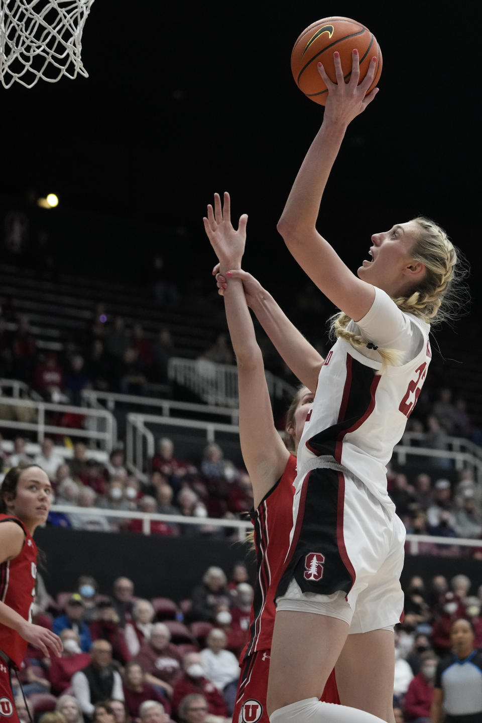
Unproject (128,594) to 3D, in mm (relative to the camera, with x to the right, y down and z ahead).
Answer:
(-1084, 2253, 9430)

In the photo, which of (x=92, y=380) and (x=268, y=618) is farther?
(x=92, y=380)

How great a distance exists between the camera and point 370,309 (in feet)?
9.17

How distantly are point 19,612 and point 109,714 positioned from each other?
10.4 feet

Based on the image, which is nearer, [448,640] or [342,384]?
[342,384]

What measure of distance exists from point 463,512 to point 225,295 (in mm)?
11073

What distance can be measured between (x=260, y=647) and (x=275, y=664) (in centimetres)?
70

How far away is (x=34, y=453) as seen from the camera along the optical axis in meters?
12.2

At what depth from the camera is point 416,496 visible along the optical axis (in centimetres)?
1395

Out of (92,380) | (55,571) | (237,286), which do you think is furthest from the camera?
(92,380)

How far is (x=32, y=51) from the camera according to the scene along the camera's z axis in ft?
14.4

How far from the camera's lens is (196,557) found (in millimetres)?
10836

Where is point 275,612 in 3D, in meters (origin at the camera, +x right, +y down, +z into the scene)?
(0.12, 0.85, 3.29)

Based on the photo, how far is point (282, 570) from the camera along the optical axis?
3.21m

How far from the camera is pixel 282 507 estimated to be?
11.4 feet

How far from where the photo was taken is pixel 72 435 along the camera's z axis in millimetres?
13188

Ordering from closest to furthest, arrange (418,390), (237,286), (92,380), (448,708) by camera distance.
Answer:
(418,390)
(237,286)
(448,708)
(92,380)

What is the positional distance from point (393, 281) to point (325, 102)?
0.63 metres

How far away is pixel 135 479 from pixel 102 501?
0.66m

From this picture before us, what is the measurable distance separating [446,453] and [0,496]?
1184 centimetres

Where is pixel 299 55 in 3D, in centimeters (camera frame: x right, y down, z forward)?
(20, -103, 329)

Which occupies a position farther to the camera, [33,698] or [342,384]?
[33,698]

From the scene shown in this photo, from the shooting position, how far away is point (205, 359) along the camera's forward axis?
16.7m
